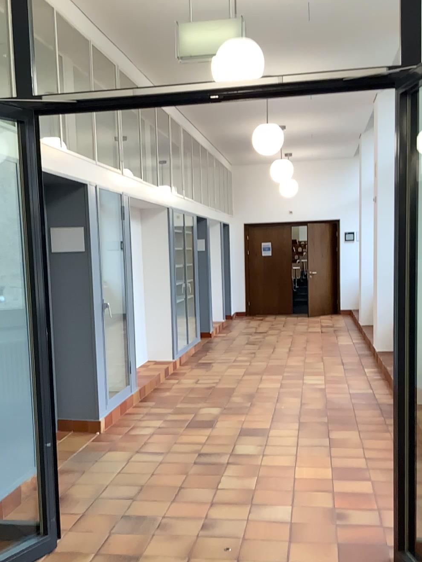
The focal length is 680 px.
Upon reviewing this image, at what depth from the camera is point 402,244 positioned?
3.19m

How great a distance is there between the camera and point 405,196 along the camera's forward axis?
315 centimetres

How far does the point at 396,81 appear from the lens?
3153 mm

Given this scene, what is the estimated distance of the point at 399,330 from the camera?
10.6 feet

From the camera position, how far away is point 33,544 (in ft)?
11.1

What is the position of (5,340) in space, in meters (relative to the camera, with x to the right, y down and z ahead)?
(-1.26, 0.36, 4.11)

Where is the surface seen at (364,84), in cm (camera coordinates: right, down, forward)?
(71, -91, 324)

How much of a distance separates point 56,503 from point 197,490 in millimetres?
985

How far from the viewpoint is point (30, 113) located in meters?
3.48

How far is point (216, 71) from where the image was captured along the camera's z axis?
11.1ft

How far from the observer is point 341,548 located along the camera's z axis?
3.41 meters

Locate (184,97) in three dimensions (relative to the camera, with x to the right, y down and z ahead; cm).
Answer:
(-13, -92, 347)

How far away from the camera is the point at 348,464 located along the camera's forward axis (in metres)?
4.73
